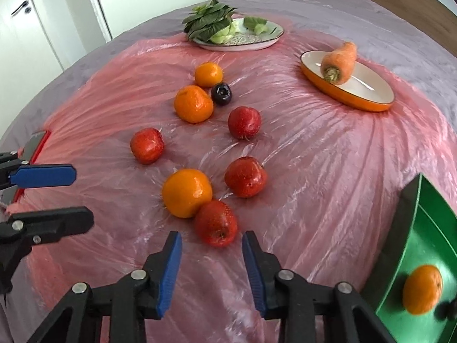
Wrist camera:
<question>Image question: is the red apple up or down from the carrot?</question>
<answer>down</answer>
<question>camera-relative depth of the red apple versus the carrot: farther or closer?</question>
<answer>closer</answer>
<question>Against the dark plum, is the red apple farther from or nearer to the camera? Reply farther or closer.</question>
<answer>closer</answer>
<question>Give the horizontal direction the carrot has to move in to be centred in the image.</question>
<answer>left</answer>
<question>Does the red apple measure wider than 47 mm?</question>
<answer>No</answer>
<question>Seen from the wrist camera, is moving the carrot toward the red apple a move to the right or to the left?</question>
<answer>left</answer>
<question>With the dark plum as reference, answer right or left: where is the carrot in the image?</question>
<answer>right</answer>
